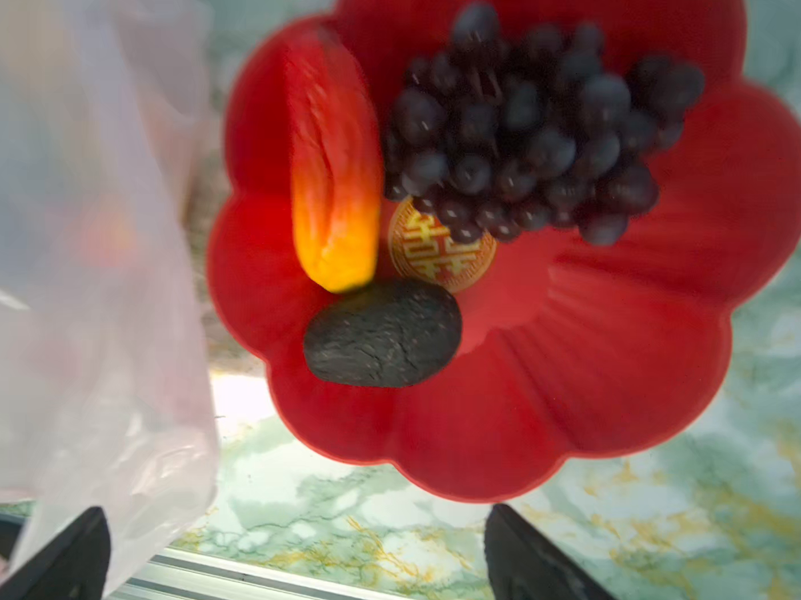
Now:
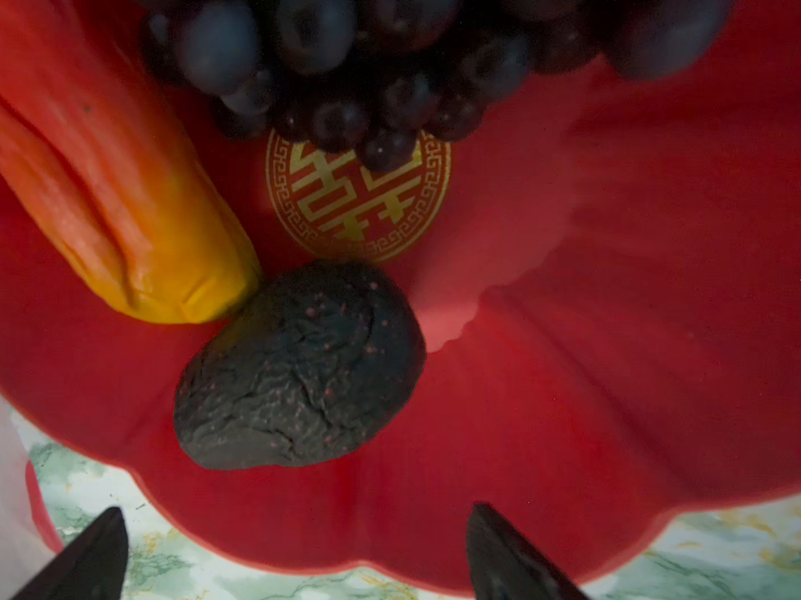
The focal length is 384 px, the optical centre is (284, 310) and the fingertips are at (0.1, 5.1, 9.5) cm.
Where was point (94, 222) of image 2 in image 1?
[324, 215]
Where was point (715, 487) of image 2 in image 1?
[592, 449]
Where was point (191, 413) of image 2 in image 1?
[326, 334]
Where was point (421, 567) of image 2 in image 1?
[423, 474]
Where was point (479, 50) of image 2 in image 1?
[529, 208]
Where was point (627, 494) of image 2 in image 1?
[545, 449]
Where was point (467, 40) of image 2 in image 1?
[526, 202]
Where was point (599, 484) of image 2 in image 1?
[531, 443]
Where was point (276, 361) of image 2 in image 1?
[392, 316]
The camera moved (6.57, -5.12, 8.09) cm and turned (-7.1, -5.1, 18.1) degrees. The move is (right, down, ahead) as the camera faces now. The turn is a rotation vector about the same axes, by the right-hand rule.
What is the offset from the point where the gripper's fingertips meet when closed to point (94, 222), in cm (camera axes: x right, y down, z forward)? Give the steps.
Same point in image 1: (324, 215)
Lens distortion: small
Corrected for the turn = (324, 215) rotated by (7.1, 5.1, -18.1) degrees = (320, 148)
Disparity in x = 320 - 94 = 226 px
Pixels from centre = 320 - 284 = 36 px
Depth = (focal length * move right - pixels from centre * move ahead) / disparity = (384 * 6.57 - 36 * 8.09) / 226 = (2522.88 - 291.24) / 226 = 2231.64 / 226 = 9.9 cm
Right of the camera ≈ -4.9 cm
Down from the camera ≈ -2.1 cm
From the fingertips = (right, down, depth) - fingertips = (-4.9, -2.1, 9.9) - (0.1, 5.1, 9.5) = (-5.0, -7.2, 0.4) cm
If I closed now, would that point be between the fingertips? no
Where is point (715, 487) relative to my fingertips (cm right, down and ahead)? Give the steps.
Same point in image 1: (592, 449)
Lens distortion: small
Corrected for the turn = (592, 449) rotated by (7.1, 5.1, -18.1) degrees = (668, 295)
Disparity in y = 295 - 487 = -192 px
Pixels from centre = 295 - 310 = -15 px
Depth = (focal length * move down - pixels from centre * move ahead) / disparity = (384 * (-5.12) - (-15) * 8.09) / (-192) = (-1966.08 - (-121.35)) / (-192) = -1844.73 / (-192) = 9.6 cm
Right of the camera ≈ 10.8 cm
Down from the camera ≈ 4.2 cm
From the fingertips = (right, down, depth) - fingertips = (10.8, 4.2, 9.6) - (0.1, 5.1, 9.5) = (10.7, -0.9, 0.1) cm
If I closed now, would that point be between the fingertips? no
